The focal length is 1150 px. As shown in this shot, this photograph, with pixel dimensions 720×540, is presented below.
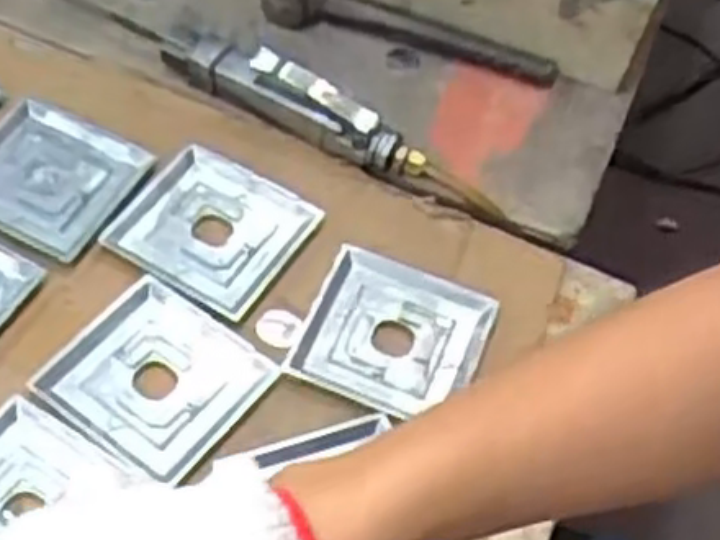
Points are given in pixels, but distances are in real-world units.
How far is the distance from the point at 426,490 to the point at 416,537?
1.6 cm

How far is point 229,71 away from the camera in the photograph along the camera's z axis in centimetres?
68.4

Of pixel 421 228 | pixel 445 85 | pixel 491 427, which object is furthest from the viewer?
pixel 445 85

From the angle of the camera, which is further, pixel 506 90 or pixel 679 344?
pixel 506 90

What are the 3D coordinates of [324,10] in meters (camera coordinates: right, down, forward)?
(-0.024, -0.165, 0.738)

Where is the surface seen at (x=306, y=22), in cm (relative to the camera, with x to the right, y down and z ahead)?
(-3.5, -15.8, 74.2)

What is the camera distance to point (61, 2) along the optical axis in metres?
0.73

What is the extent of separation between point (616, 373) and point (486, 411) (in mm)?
49

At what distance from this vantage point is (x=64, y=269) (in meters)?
0.60

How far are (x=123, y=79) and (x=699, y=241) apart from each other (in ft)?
3.80

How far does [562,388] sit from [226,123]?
13.75 inches

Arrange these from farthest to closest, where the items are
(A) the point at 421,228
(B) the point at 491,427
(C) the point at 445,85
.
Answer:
(C) the point at 445,85
(A) the point at 421,228
(B) the point at 491,427

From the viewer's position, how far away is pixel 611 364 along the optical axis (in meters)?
0.40

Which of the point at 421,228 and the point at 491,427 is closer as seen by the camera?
the point at 491,427

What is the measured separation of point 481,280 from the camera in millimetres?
638

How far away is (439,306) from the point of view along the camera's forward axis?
608 millimetres

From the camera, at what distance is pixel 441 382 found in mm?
592

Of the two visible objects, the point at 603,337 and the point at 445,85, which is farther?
the point at 445,85

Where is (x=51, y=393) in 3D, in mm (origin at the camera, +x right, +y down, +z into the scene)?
(-151, 60, 551)

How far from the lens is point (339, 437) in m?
0.56

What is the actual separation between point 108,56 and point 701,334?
0.44 m

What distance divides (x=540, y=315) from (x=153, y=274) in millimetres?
211

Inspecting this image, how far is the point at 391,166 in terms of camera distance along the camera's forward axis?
0.67m
